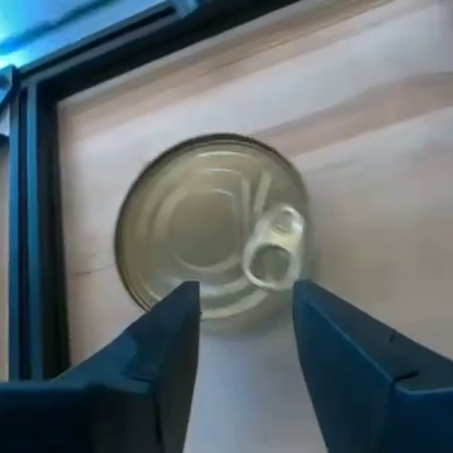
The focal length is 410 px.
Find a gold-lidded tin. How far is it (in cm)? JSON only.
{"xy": [220, 184], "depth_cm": 16.9}
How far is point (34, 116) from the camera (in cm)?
24.0
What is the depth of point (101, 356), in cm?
6.6
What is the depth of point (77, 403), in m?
0.035
